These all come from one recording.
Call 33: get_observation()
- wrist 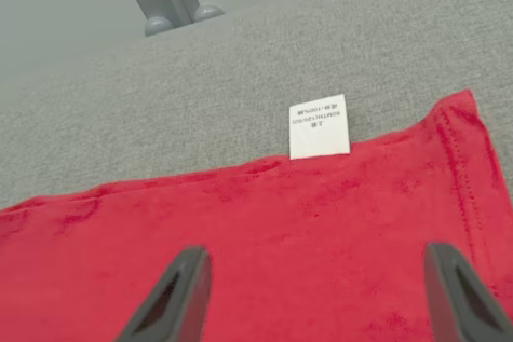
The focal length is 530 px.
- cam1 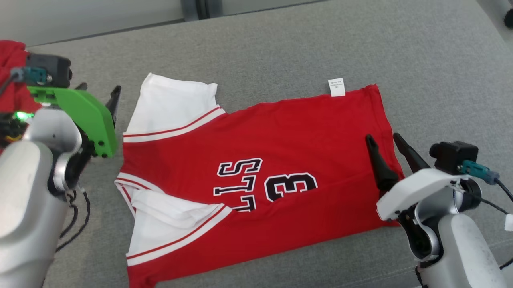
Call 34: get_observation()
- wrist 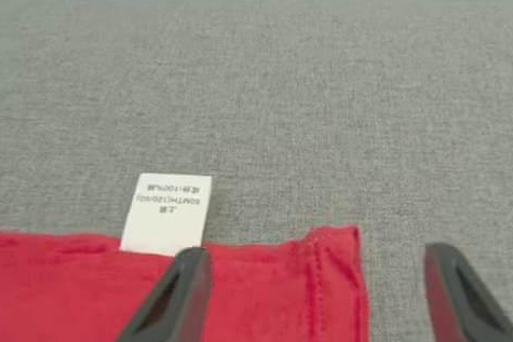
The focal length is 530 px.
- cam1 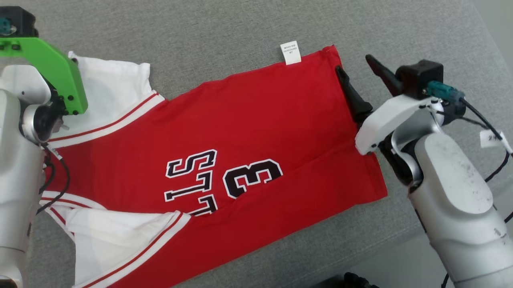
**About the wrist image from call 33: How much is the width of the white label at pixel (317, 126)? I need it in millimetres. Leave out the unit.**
26

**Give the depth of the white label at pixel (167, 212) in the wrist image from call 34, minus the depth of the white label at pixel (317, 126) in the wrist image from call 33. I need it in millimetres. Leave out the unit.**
-52

